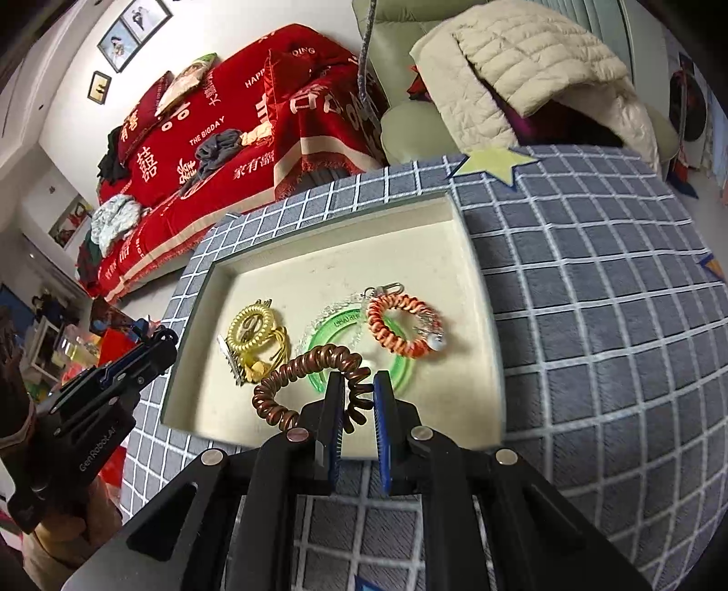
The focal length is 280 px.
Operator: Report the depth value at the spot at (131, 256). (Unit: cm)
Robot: 131.3
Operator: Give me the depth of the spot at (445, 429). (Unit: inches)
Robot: 6.3
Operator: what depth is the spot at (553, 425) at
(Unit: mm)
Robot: 132
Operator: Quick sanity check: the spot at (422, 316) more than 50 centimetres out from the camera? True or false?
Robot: False
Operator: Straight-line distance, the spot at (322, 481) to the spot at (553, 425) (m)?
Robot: 0.152
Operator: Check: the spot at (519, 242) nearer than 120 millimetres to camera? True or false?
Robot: False
